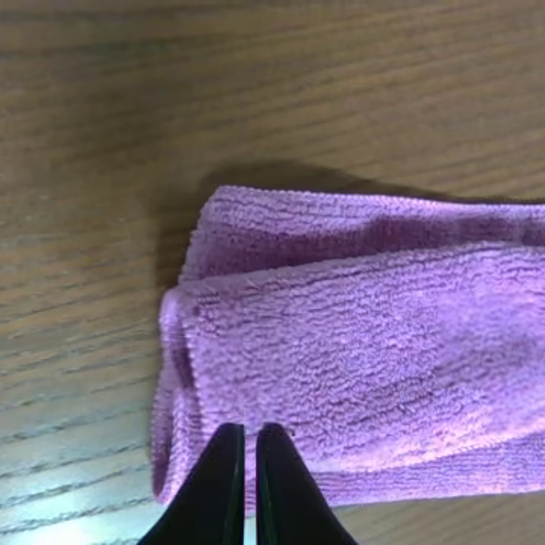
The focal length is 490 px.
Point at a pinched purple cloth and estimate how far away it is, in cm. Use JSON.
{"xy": [477, 345], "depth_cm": 18.8}
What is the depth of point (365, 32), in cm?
19.3
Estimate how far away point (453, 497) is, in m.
0.211
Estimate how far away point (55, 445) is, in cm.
17.3
